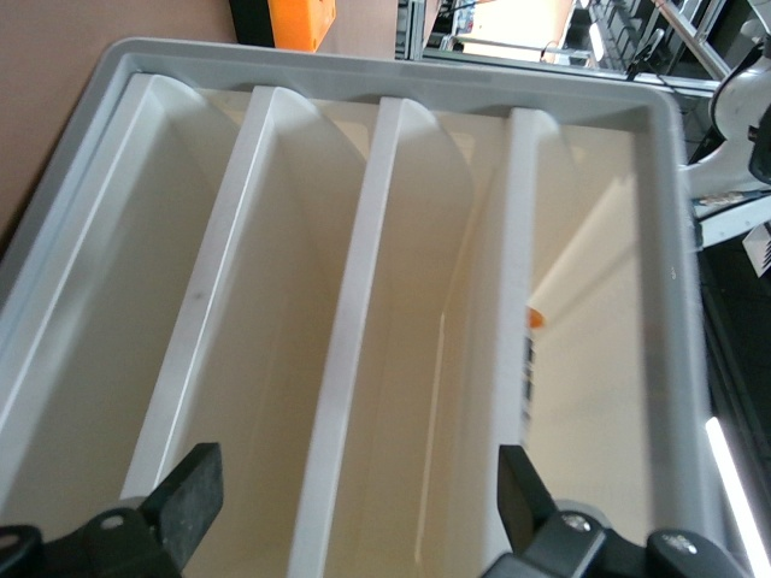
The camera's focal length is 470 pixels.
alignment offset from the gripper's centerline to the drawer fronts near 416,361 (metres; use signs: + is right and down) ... [+0.038, +0.039]
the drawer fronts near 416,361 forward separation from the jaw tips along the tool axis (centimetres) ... 33.2
